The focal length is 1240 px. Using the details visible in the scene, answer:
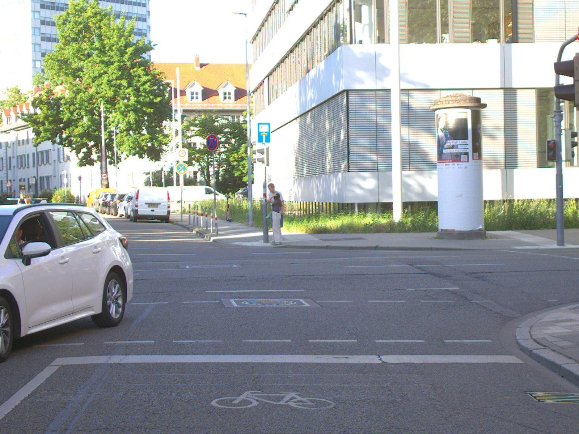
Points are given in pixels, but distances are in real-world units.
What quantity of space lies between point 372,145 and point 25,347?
3598 cm

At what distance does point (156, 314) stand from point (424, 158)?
32966 mm

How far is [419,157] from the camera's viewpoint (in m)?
47.3

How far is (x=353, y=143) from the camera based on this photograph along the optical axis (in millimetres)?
48392

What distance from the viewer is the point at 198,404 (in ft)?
29.5

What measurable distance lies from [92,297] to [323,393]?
444 centimetres

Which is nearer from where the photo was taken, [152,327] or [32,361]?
[32,361]

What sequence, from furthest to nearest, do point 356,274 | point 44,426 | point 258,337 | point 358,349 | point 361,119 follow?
point 361,119 > point 356,274 > point 258,337 > point 358,349 > point 44,426

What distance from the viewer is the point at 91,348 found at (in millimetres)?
12381

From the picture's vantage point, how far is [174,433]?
315 inches

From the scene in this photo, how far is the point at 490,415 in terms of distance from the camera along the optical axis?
886 centimetres

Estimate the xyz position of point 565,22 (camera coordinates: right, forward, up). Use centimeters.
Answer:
(1064, 4772, 744)

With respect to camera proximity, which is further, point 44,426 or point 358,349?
point 358,349

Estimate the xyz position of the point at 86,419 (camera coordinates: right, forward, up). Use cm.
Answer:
(-139, 848, -137)

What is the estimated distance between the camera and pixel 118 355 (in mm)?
11657

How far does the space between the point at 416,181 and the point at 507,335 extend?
111 feet

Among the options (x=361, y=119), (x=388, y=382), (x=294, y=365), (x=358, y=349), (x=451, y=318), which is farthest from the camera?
(x=361, y=119)

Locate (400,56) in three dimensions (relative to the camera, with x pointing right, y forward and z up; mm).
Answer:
(4207, 46972, 6052)

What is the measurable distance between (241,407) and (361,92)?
127 ft

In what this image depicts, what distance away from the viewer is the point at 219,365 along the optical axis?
11.0 meters

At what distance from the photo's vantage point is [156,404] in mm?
9141

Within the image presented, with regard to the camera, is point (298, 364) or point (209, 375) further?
point (298, 364)

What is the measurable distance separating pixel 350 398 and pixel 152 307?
7.29 meters
